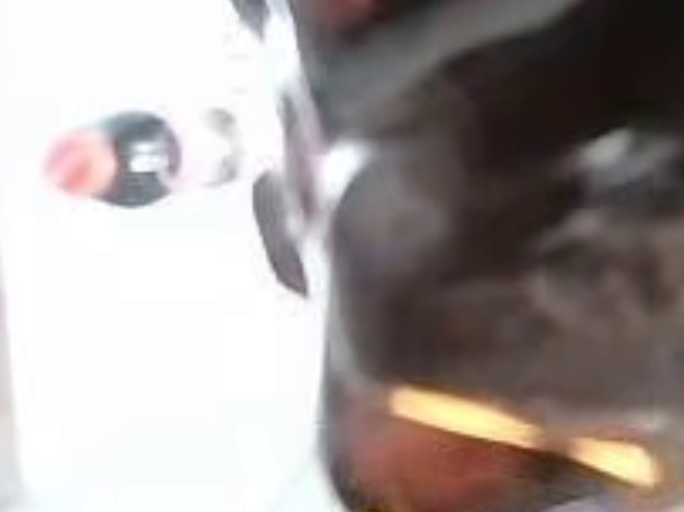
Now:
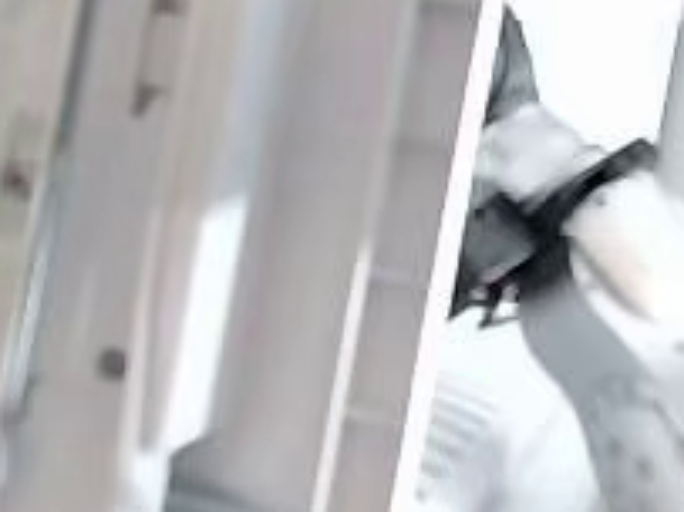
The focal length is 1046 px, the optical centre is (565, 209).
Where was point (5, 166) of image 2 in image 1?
out of view
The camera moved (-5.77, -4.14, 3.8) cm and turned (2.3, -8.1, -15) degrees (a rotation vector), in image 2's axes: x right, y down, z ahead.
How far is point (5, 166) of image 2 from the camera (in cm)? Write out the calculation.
In image 1: out of view, so can't triangulate
Depth by eye ≈ 21.8 cm
